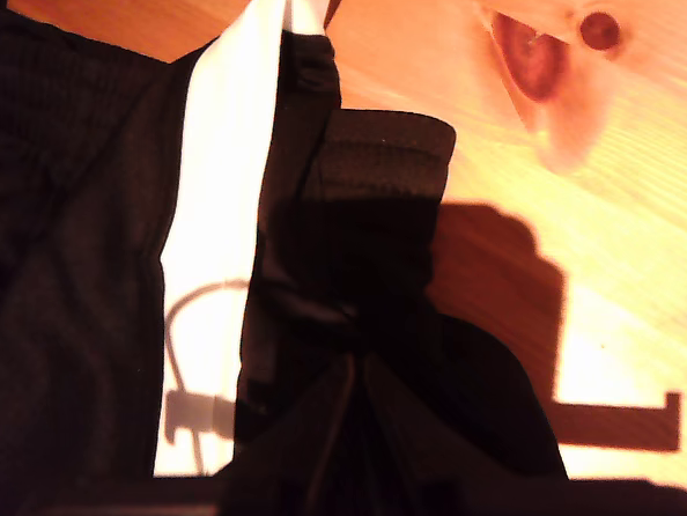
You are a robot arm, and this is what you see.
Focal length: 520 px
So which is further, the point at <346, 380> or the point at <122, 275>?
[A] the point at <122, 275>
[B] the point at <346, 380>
[A] the point at <122, 275>
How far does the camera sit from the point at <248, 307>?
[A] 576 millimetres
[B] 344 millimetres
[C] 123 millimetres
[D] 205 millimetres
[D] 205 millimetres
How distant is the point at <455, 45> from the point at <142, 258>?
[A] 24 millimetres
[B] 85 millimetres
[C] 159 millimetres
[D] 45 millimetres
[C] 159 millimetres
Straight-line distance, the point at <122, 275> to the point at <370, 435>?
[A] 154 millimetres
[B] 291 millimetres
[A] 154 millimetres
